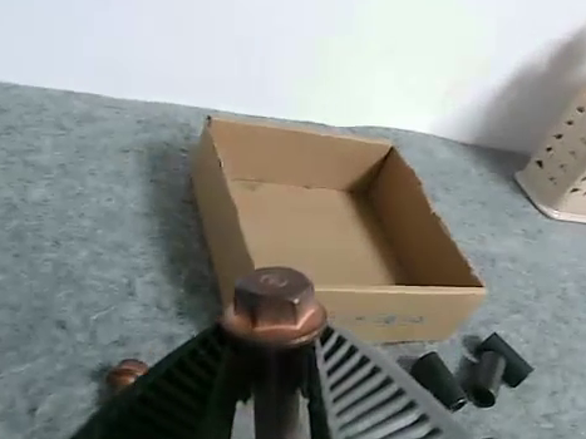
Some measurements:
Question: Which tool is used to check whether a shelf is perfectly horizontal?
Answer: A spirit level

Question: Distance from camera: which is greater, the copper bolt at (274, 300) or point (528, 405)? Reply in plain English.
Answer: Point (528, 405) is further away.

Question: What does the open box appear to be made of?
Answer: Cardboard

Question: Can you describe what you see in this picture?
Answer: A copper-coloured bolt is held between dark ribbed gripper fingers in front of an open, empty cardboard box on a grey surface, with a few small parts lying nearby and a pale perforated container at the right.

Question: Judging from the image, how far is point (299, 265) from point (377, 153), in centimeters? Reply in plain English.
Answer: That's roughly 12.0 cm.

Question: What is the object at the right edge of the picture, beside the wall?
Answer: It is a pale container with holes in its side, like a plastic basket.

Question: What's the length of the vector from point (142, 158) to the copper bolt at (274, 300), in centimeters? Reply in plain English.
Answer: About 31.3 cm apart.

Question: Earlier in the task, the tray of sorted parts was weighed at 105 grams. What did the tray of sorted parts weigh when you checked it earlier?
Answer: 105 grams

